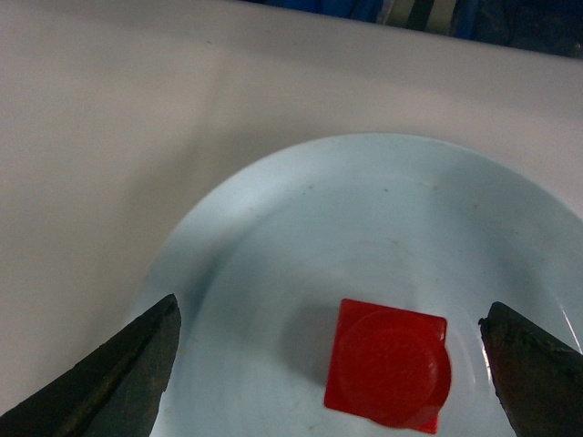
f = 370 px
Find how much the red block at column 390, row 374 is above or below the end effector axis, per the wrist camera. Give it in inches. Use signs: + is up. Answer: -0.4
Relative to my fingertips, how far to the side is the red block at column 390, row 374, in inches? Count right as positive. Answer: +0.6
